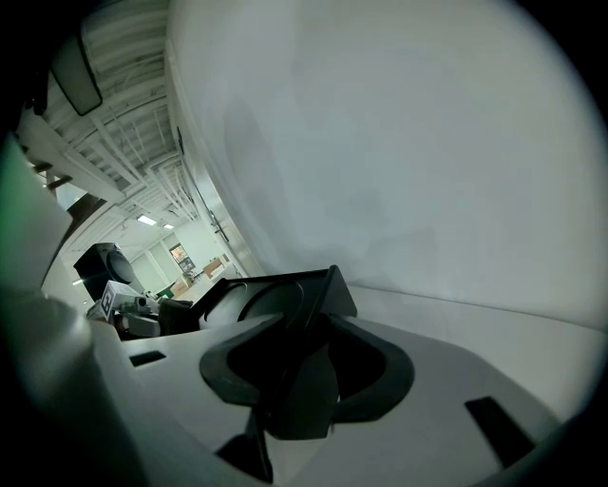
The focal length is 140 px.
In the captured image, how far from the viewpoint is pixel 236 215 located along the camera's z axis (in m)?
0.535

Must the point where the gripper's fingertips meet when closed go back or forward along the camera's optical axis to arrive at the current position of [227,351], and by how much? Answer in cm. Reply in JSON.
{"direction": "back", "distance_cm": 5.1}

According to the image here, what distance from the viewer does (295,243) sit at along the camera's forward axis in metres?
0.334

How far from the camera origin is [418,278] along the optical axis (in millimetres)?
165

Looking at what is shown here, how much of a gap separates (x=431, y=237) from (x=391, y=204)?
56mm

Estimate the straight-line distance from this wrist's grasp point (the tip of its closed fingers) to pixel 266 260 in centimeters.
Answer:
48.7

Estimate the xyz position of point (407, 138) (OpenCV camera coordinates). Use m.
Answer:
(0.086, -0.090, 0.093)

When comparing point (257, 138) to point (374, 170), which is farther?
point (257, 138)

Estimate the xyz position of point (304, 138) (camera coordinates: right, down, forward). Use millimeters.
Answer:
(-4, -133, 161)

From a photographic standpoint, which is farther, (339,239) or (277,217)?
(277,217)

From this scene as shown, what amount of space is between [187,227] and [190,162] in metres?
5.733

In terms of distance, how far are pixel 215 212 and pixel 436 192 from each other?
4.472 ft

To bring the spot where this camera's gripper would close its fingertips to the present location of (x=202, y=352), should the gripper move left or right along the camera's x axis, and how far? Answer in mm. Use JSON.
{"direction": "left", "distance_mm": 47}

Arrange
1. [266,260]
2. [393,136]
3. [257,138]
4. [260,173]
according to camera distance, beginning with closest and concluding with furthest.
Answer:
[393,136], [257,138], [260,173], [266,260]

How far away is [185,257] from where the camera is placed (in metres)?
5.163

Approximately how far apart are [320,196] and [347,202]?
0.143ft

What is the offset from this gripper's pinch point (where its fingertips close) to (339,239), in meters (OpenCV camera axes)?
(0.059, -0.059, 0.122)

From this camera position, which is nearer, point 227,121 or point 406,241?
point 406,241

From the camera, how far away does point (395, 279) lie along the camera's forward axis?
195mm

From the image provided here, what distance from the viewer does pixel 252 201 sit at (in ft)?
1.208

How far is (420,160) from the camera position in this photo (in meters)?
0.096

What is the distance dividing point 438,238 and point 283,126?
9.35 inches

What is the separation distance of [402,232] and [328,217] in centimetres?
10.7

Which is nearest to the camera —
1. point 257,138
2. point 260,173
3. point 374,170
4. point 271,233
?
point 374,170

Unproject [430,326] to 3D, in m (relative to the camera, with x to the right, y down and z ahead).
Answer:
(0.172, 0.117, 0.146)

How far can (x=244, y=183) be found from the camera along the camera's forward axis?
1.119 feet

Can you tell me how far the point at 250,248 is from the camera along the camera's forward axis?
25.41 inches
